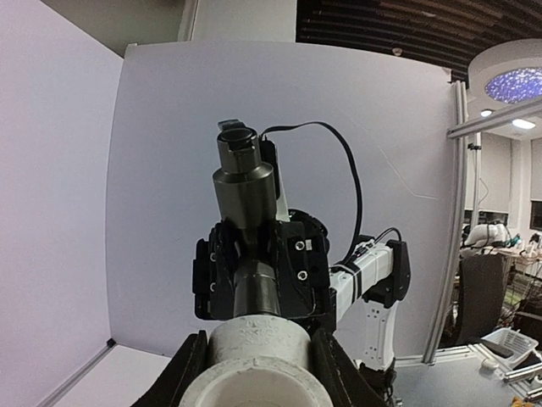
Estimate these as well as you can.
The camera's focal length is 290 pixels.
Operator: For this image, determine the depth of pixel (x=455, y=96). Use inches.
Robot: It's about 28.0 in away.
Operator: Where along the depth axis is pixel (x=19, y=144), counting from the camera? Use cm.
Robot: I'd estimate 43.1 cm.
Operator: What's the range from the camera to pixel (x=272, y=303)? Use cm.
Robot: Roughly 11.0 cm.
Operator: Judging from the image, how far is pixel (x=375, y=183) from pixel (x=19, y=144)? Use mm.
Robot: Roughly 863 mm.
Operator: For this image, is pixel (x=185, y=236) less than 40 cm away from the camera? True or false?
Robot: false
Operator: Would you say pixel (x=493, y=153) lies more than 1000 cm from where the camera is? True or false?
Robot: false
